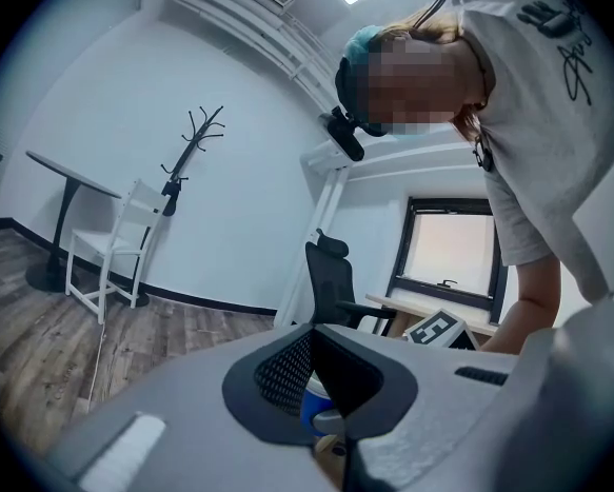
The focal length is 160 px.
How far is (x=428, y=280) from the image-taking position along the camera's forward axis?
1223 mm

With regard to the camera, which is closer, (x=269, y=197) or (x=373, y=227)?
(x=373, y=227)

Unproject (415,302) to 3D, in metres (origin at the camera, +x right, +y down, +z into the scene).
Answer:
(0.976, 0.517, 1.216)

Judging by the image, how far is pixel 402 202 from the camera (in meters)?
1.413

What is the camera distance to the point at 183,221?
1.190m

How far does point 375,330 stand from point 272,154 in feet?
6.649

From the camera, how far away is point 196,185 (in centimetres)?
121.1

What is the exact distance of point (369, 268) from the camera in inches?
53.02

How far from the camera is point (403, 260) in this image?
1.413 m

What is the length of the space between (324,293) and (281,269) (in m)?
1.035

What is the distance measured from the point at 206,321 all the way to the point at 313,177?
2018 mm

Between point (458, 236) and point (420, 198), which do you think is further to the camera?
point (420, 198)

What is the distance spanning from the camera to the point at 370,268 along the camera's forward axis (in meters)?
1.338

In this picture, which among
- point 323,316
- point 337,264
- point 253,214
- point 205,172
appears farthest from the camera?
point 253,214

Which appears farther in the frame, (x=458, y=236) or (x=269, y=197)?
(x=269, y=197)

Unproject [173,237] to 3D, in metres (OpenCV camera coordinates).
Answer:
(-1.154, -0.072, 1.146)

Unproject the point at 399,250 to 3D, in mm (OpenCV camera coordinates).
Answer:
(924, 42, 1445)

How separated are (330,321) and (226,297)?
115.2 centimetres

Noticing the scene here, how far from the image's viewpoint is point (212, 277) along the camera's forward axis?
1398 millimetres

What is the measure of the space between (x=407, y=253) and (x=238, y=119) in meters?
2.206

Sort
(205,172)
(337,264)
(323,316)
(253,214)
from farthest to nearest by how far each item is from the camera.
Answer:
(253,214), (205,172), (337,264), (323,316)

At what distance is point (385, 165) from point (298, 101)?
4.870 ft

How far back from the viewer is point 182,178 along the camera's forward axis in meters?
0.999
